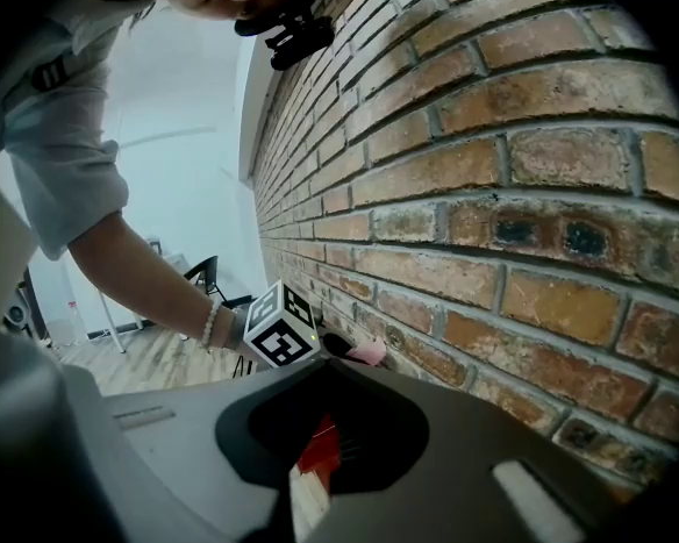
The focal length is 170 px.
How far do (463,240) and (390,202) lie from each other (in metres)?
0.116

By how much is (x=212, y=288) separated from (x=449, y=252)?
1.952 metres

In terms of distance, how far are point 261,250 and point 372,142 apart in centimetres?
191.0

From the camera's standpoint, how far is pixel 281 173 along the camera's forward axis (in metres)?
0.676

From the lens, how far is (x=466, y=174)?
14.4cm

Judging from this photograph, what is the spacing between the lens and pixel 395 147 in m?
0.206

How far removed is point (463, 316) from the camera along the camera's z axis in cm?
17.6

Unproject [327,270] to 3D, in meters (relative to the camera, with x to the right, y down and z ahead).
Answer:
(-0.032, -0.003, 0.464)

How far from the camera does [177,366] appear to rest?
916 millimetres

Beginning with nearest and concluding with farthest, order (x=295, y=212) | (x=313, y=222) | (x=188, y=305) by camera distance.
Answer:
(x=188, y=305)
(x=313, y=222)
(x=295, y=212)

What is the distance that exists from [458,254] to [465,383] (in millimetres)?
164

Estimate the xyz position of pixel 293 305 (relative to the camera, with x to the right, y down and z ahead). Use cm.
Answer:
(-5.5, 4.1, 20.4)

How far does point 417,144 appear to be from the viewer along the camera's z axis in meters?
0.179

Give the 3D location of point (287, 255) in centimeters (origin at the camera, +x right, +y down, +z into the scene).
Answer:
(-24.6, -7.9, 81.5)

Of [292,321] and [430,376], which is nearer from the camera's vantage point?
[292,321]

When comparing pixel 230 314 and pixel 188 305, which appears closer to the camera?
pixel 188 305

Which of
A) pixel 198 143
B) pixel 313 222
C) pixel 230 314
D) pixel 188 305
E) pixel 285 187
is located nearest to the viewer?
pixel 188 305

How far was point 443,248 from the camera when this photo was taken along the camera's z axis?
0.186 m

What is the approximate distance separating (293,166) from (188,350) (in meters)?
1.615

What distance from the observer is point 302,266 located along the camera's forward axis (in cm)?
64.1

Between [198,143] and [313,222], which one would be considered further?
[198,143]

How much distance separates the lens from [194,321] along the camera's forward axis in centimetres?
17.1

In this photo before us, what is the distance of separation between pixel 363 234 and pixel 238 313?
0.773 feet
